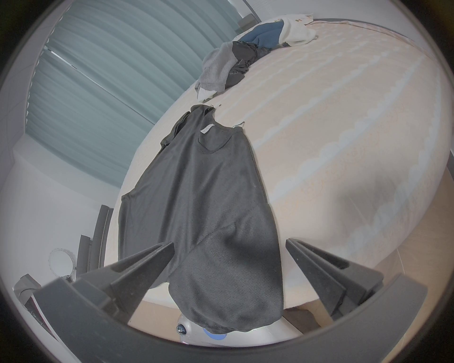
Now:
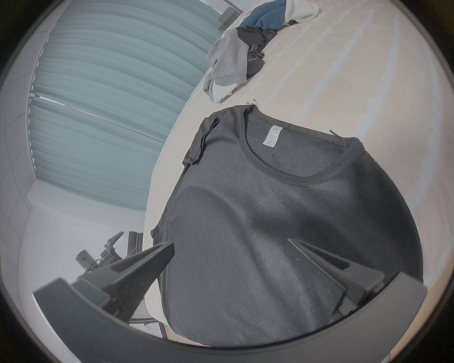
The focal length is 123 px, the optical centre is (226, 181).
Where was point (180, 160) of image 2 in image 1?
[159, 141]
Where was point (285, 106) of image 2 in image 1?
[233, 115]
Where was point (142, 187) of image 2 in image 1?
[123, 163]
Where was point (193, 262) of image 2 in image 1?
[145, 220]
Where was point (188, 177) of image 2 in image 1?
[161, 156]
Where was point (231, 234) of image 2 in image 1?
[173, 196]
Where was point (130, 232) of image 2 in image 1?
[102, 206]
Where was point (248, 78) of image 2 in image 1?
[226, 88]
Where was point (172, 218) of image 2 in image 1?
[141, 188]
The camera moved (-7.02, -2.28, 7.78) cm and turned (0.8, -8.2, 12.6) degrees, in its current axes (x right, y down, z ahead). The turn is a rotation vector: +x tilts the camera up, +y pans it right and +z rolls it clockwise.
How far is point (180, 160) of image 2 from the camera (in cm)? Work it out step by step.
Same point in image 1: (159, 141)
Lens distortion: too large to triangulate
Depth by eye ≈ 48.7 cm
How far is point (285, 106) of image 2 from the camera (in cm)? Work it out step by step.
Same point in image 1: (233, 115)
Lens distortion: too large to triangulate
Depth by eye ≈ 15.5 cm
